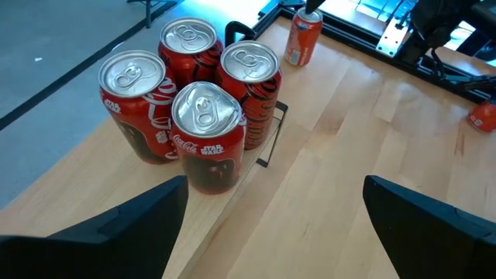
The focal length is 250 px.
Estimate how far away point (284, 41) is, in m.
0.665
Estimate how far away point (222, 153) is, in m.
0.202
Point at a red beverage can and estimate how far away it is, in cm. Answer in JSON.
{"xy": [307, 22], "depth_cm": 50.7}
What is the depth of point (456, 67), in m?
0.665
